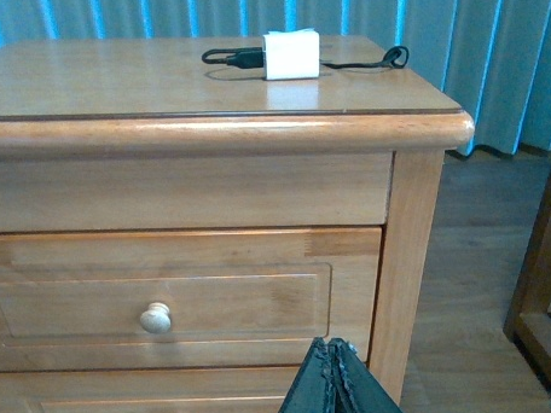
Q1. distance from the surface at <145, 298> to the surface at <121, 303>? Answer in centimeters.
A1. 2.2 cm.

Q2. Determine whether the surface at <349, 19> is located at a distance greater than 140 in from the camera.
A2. No.

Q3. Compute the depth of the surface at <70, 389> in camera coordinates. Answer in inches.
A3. 17.9 in.

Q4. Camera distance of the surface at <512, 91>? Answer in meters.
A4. 1.495 m.

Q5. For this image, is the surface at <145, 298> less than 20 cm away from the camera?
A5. No.

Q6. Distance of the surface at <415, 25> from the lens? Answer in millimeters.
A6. 1454 mm.

